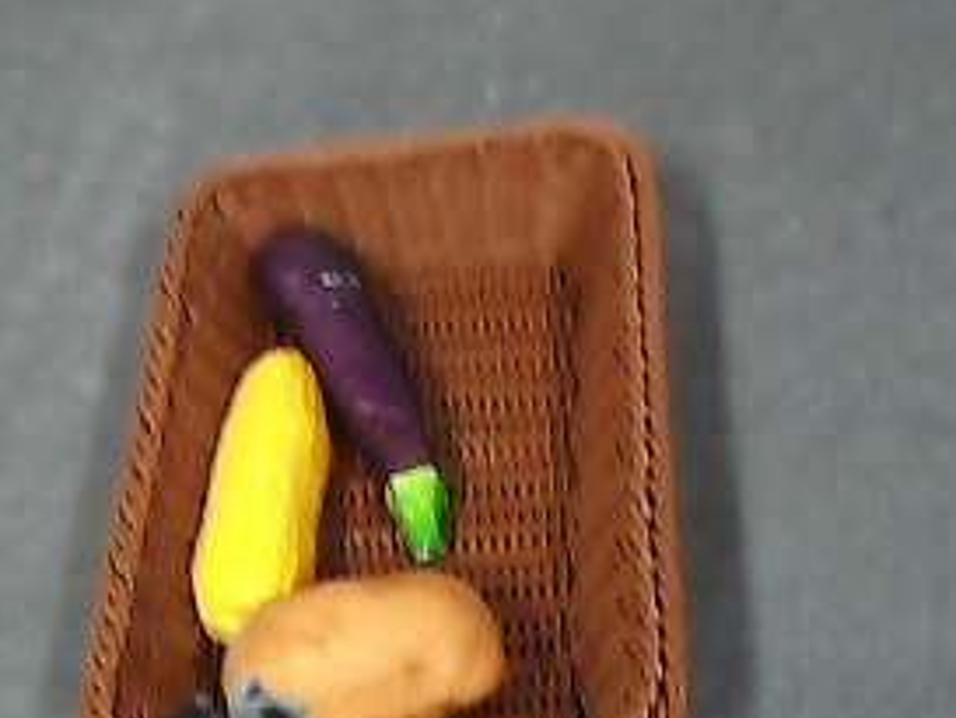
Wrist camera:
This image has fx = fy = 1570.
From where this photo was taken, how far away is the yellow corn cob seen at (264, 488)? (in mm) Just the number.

563

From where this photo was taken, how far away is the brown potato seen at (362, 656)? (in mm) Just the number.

498

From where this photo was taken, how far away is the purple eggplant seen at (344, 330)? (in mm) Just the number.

602

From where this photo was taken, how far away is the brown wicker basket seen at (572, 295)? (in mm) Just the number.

635

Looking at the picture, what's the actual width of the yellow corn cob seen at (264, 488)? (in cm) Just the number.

4.0

